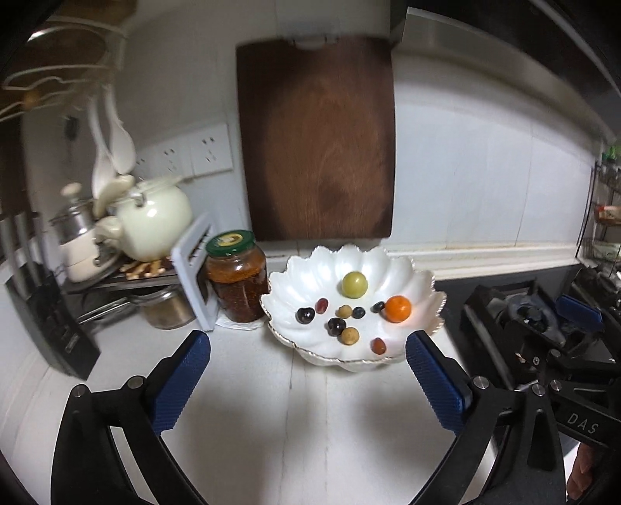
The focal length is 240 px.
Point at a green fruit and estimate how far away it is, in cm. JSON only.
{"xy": [354, 284], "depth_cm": 41.5}
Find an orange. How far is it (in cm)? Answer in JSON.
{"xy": [397, 308], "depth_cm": 35.4}
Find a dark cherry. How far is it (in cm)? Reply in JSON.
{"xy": [306, 315], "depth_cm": 37.5}
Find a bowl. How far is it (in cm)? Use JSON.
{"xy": [404, 272], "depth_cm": 42.3}
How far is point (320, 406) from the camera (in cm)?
26.3
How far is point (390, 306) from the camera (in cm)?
36.1
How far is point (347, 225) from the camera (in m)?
0.43
